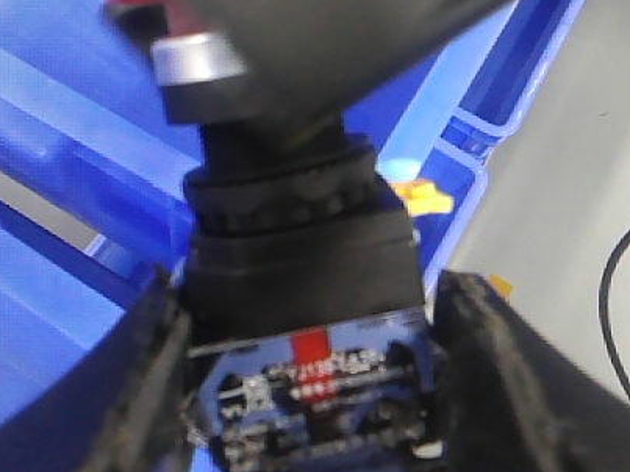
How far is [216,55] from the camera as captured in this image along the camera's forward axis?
0.10 m

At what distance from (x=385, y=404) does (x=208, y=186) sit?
4.1 centimetres

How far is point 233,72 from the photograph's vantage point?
0.10m

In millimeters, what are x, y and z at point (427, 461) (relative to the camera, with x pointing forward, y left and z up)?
(118, -17, -33)

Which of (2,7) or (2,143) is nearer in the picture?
(2,143)

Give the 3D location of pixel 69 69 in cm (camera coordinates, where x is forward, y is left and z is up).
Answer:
(43.6, 14.2, 9.6)

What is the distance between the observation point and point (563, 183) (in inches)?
55.30

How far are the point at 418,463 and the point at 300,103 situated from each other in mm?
57

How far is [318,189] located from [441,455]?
0.145ft

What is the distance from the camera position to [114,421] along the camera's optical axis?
0.08 metres

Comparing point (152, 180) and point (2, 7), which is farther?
point (2, 7)

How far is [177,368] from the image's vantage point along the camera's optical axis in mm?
105

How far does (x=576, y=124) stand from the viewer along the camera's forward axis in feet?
4.80

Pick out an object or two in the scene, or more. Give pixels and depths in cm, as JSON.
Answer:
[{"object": "red push-button switch", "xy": [297, 282], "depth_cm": 11.0}]

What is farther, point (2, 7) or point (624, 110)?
point (624, 110)

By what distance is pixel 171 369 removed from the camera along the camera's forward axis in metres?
0.10

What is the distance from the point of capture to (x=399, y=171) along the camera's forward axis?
26.3 centimetres
